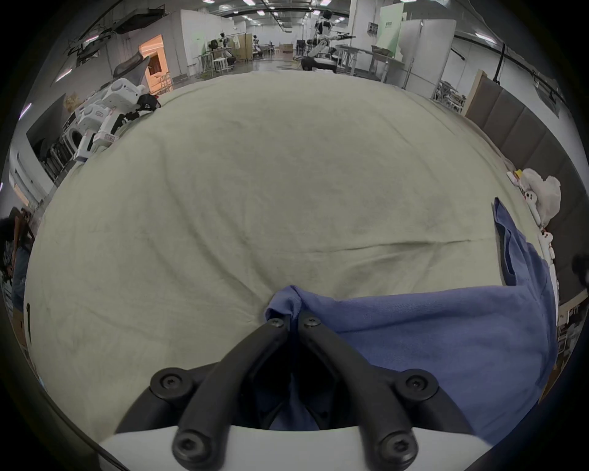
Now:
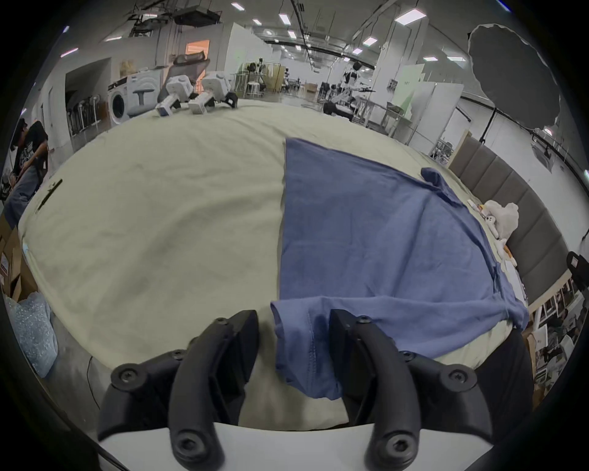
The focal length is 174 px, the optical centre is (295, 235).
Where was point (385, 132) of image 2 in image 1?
[376, 78]
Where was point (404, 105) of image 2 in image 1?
[391, 46]
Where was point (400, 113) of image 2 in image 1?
[389, 56]
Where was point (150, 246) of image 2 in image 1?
out of view
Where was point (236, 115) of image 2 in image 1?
[138, 132]
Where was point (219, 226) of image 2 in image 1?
out of view
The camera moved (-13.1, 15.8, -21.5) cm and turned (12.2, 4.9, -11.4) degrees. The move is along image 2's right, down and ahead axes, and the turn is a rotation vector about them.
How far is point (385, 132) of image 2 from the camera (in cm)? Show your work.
In image 1: (376, 78)
Lens distortion: too large to triangulate
Depth ≈ 354.9 cm
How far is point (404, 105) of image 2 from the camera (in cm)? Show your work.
In image 1: (391, 46)
Lens distortion: too large to triangulate
Depth ≈ 243.9 cm
